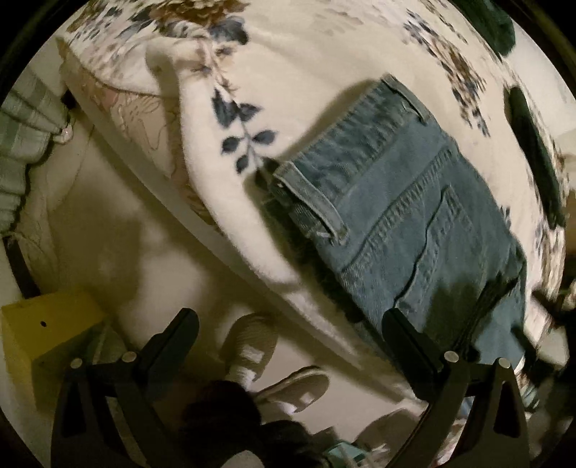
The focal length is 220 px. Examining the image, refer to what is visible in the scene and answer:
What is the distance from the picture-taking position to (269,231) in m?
0.183

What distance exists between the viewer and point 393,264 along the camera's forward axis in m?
0.166

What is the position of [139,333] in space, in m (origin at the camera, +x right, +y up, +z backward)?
(-0.651, -0.382, -0.740)

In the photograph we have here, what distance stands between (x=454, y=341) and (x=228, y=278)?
756 millimetres

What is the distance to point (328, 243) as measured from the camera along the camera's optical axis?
0.480ft

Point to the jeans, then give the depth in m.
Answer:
(414, 201), 0.174 m

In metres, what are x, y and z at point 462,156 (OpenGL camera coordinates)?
(0.202, 0.104, -0.184)

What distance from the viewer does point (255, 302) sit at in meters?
0.835

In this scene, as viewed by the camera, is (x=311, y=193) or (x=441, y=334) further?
(x=441, y=334)

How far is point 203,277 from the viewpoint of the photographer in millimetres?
798

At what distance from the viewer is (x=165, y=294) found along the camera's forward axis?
0.768 metres

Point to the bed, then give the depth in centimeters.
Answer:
(306, 64), 18.1 centimeters

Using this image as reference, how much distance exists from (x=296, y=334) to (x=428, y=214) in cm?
65.8

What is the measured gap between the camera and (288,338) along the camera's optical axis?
2.390 feet

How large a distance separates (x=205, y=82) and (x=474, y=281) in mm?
359

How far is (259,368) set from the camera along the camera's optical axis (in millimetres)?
680

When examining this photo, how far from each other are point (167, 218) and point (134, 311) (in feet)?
1.400
